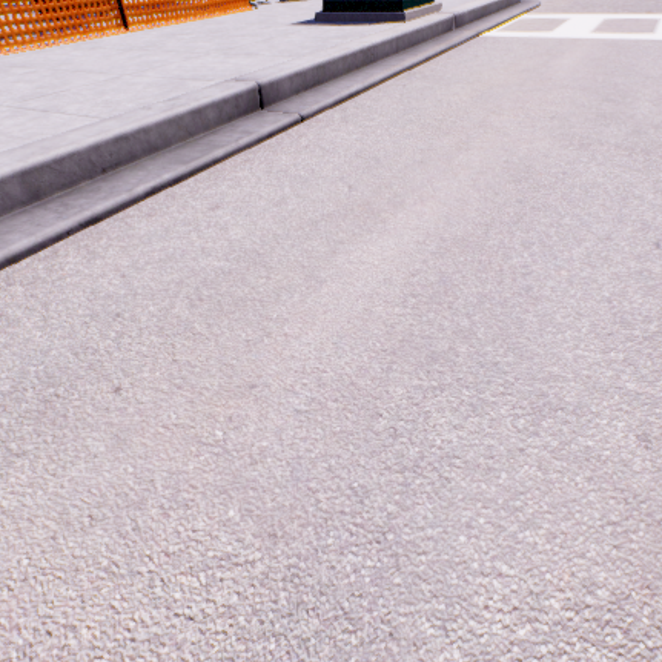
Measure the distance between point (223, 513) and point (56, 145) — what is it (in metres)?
2.69

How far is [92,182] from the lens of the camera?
3099 millimetres

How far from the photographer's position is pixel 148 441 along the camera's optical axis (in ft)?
4.81

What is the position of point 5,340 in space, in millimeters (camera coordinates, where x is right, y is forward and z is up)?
(-1249, 1930, -40)

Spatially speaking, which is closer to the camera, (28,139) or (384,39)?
(28,139)

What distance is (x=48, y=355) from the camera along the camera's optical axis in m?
1.83

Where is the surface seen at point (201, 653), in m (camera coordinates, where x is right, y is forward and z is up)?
(-0.26, 0.99, -0.66)

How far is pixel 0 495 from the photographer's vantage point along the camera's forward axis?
1.35 meters

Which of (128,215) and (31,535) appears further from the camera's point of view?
(128,215)

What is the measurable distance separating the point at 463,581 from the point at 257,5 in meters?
12.6

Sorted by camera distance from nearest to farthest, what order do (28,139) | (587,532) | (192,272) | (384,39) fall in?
(587,532) → (192,272) → (28,139) → (384,39)

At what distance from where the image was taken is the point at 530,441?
137 centimetres

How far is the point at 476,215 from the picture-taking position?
2.57 m

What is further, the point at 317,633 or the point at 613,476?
the point at 613,476

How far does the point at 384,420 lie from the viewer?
1.47 m

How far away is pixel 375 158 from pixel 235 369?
7.23 feet

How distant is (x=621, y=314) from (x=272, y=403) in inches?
52.6

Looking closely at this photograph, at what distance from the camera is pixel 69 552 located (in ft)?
3.92

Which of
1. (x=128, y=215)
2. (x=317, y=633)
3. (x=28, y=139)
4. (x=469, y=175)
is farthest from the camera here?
(x=28, y=139)

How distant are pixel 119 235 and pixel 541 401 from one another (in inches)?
87.0

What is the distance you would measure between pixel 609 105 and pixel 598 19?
5.99 m

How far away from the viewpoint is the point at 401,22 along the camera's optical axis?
23.6 feet

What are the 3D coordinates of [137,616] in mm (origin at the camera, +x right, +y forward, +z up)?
(-420, 1061, -624)
